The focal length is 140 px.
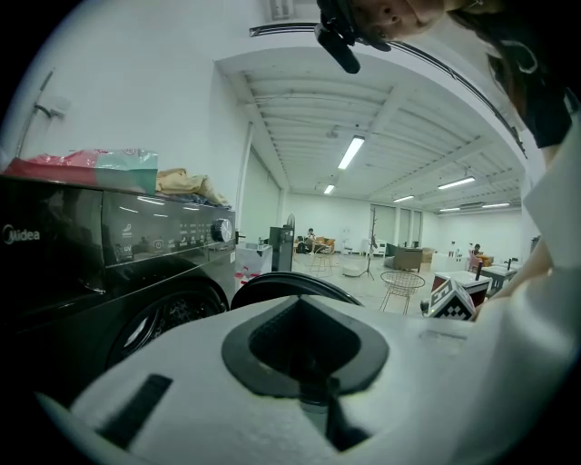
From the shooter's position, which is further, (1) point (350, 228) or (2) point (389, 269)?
(1) point (350, 228)

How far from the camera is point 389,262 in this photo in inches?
155.57

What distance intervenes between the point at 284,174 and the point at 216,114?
347.4 cm

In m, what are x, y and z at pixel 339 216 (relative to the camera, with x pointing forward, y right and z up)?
(4.850, 1.701, 0.536)

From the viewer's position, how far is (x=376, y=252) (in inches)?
195.79

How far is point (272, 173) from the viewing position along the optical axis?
3802mm

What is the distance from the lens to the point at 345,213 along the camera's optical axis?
4.844m

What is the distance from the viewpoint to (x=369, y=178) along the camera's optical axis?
386.4 cm

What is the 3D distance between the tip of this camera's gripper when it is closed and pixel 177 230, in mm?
235

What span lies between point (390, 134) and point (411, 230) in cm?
452.3

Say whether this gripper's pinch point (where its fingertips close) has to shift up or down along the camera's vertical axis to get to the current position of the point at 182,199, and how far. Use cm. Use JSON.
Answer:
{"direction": "up", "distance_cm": 12.5}

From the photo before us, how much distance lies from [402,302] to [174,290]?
2.847 m

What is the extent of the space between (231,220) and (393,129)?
9.092 ft

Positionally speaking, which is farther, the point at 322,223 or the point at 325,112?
the point at 322,223

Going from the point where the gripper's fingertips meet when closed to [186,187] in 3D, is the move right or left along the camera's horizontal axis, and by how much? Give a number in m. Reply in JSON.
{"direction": "left", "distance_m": 0.236}

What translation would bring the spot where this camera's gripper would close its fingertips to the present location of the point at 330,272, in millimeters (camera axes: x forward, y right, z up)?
(3154, 922, -958)

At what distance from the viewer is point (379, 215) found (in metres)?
4.827

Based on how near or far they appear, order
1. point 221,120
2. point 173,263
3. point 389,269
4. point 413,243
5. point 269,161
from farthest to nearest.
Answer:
point 413,243
point 389,269
point 269,161
point 221,120
point 173,263

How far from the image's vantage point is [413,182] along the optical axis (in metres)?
3.327

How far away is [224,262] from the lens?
14.76 inches

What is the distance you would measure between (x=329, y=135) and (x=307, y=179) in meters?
2.806

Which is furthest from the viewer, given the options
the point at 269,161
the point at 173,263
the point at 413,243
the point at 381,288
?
the point at 413,243

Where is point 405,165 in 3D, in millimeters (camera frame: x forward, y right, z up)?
(2660, 2776, 1628)

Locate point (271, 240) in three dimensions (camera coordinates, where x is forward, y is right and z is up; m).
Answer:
(2.850, -0.449, -0.188)

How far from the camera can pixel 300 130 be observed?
2.172 meters

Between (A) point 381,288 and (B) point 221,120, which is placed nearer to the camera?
(B) point 221,120

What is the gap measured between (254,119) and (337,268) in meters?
3.755
